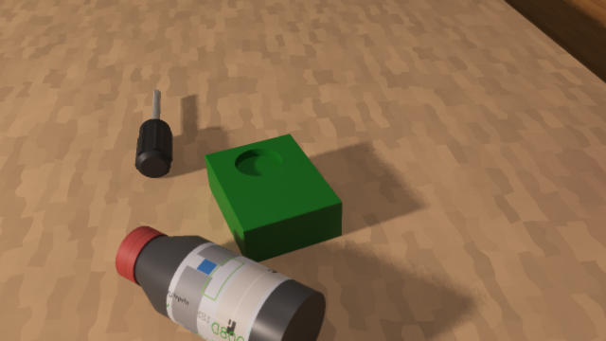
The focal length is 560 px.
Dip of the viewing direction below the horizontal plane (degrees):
37
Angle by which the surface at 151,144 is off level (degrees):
8
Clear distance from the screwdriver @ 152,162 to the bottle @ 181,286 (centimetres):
8.1
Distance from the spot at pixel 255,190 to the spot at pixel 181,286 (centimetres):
8.9
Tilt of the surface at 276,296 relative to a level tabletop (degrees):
4
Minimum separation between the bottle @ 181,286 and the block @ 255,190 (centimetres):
1.7
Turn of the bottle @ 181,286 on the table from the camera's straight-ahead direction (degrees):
57
